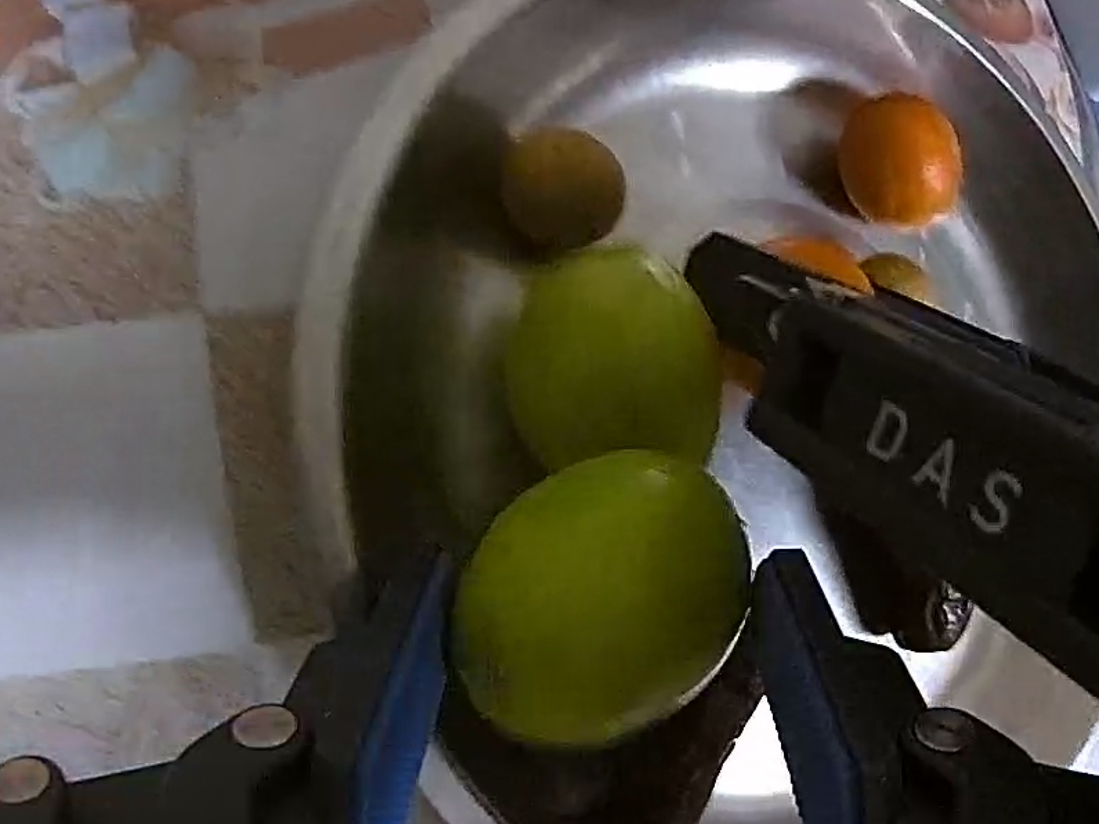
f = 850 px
Ignore everything else; how wide is the green fruit seen at (x=606, y=589)?
Roughly 43 mm.
When you look at this photo, can you tell me which of the two, the orange seen at (x=897, y=145) or the green fruit seen at (x=606, y=589), is positioned farther away from the camera that took it?
The orange lies farther out.
